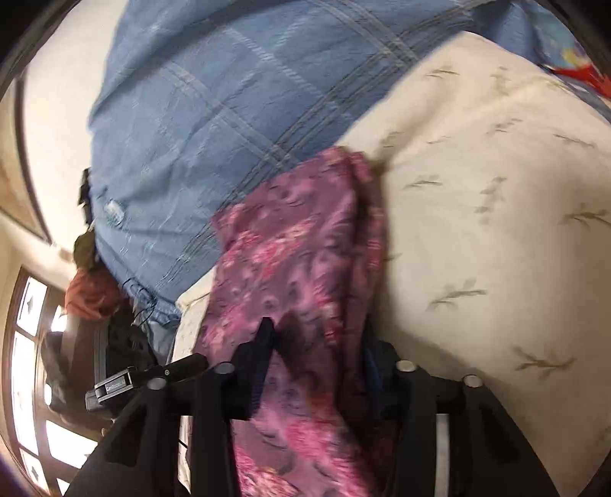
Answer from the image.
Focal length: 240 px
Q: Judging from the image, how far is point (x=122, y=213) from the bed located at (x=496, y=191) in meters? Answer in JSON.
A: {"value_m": 0.501}
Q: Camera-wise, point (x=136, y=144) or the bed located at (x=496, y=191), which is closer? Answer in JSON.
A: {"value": "bed located at (x=496, y=191)"}
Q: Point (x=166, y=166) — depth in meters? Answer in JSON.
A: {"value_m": 0.223}
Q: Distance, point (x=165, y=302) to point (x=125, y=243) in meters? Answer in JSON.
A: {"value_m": 0.221}
